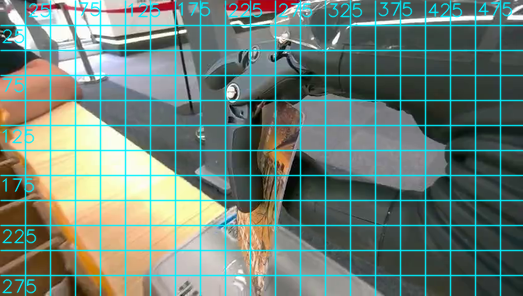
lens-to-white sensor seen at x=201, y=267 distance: 0.154 m
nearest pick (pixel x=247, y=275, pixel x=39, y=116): pixel x=247, y=275
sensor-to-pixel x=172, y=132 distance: 2.029 m
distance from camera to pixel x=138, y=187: 0.270 m
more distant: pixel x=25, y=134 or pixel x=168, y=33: pixel x=168, y=33
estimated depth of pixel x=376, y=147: 1.699 m
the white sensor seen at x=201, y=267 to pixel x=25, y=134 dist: 0.406 m
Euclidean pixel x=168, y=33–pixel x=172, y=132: 3.816 m
